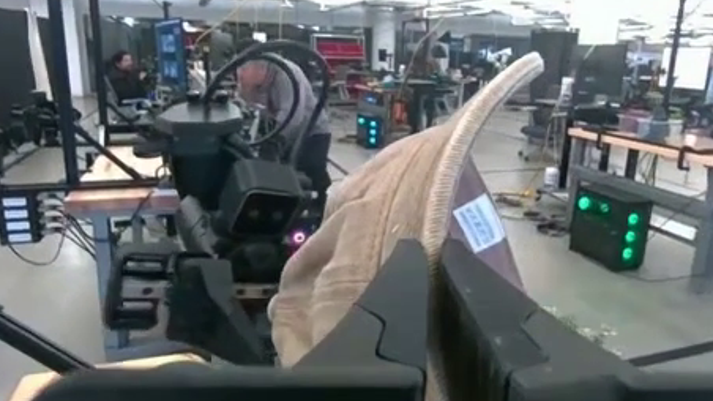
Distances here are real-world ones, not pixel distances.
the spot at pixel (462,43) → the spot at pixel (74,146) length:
4.19 m.
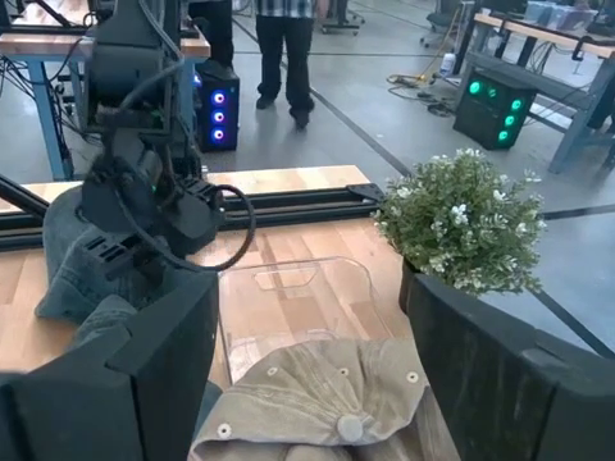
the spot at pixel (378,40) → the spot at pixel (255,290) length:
5.91 m.
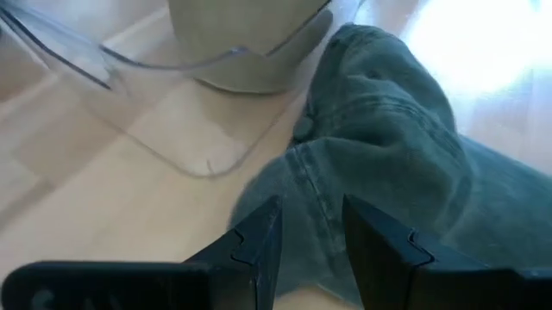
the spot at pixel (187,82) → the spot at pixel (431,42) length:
0.27 m.
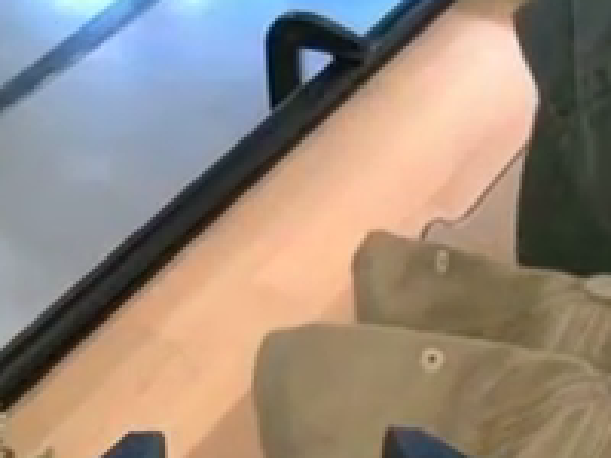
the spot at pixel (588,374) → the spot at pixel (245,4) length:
2.22 m.
